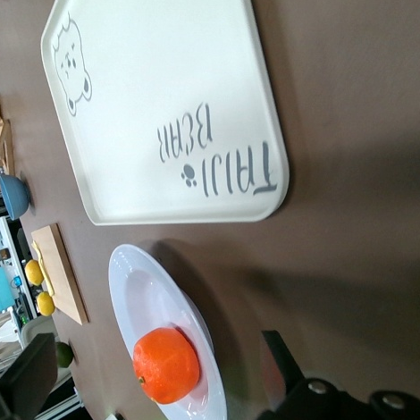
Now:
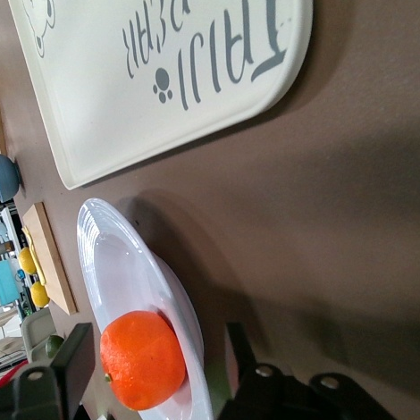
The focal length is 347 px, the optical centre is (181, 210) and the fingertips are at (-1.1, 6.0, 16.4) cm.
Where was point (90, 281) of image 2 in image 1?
[118, 303]
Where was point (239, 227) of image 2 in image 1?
[244, 276]
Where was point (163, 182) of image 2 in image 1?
[184, 236]
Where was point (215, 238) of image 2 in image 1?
[226, 280]
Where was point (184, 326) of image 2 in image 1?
[202, 340]
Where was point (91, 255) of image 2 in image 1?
[121, 284]
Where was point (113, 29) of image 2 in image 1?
[148, 124]
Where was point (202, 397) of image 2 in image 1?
[218, 392]
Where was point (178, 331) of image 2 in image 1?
[197, 344]
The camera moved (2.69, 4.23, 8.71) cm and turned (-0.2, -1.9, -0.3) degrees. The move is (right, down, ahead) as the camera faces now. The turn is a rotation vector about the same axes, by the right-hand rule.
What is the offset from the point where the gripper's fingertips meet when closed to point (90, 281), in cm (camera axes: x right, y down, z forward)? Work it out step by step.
Same point in image 1: (118, 303)
Lens distortion: small
With the camera's turn undone = (118, 303) rotated by (0.2, 1.9, 0.3) degrees = (129, 301)
Parallax in x = 129 - 90 = 39 px
Pixels from centre = 129 - 181 = -52 px
Depth = (focal length × move right - pixels from centre × move ahead) / parallax = (347 × 2.69 - (-52) × 8.71) / 39 = (933.43 - (-452.92)) / 39 = 1386.35 / 39 = 35.5 cm
Right of the camera = (x - centre x) × depth / focal length = (90 - 181) × 35.5 / 347 = -9.3 cm
Down from the camera = (y - centre y) × depth / focal length = (281 - 210) × 35.5 / 347 = 7.3 cm
Offset = (right, down, depth) - fingertips = (-9.3, 7.3, 35.5) - (-1.1, 6.0, 16.4) = (-8.2, 1.3, 19.1) cm
Between the fingers? no
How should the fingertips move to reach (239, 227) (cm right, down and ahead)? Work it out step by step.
Same point in image 1: (244, 276)
Lens distortion: small
With the camera's turn undone = (244, 276) rotated by (0.2, 1.9, 0.3) degrees = (256, 276)
Parallax in y = 276 - 227 = 49 px
Pixels from centre = 276 - 210 = 66 px
Depth = (focal length × move down - pixels from centre × move ahead) / parallax = (347 × 4.23 - 66 × 8.71) / 49 = (1467.81 - 574.86) / 49 = 892.95 / 49 = 18.2 cm
Right of the camera = (x - centre x) × depth / focal length = (239 - 181) × 18.2 / 347 = 3.0 cm
Down from the camera = (y - centre y) × depth / focal length = (227 - 210) × 18.2 / 347 = 0.9 cm
Offset = (right, down, depth) - fingertips = (3.0, 0.9, 18.2) - (-1.1, 6.0, 16.4) = (4.1, -5.1, 1.8) cm
Between the fingers? no
